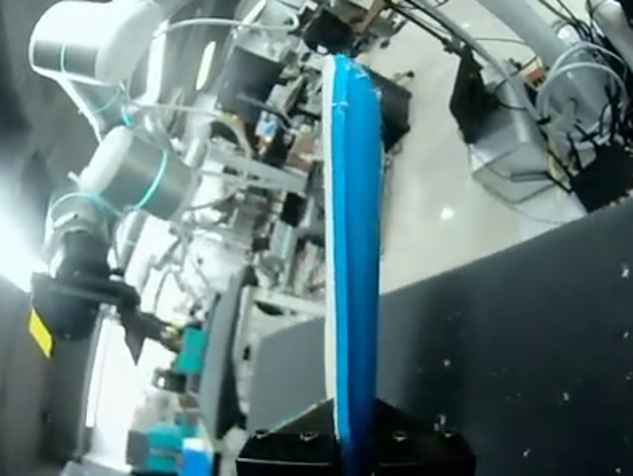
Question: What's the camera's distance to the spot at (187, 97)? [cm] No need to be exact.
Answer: approximately 639 centimeters

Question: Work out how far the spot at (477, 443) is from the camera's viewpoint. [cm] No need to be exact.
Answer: approximately 15 centimeters

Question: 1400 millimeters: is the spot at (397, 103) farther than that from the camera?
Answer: yep

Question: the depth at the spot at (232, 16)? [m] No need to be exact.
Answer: approximately 5.99 meters

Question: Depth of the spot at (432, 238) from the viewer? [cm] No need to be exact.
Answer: approximately 147 centimeters

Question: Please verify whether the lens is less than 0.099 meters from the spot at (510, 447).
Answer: nope

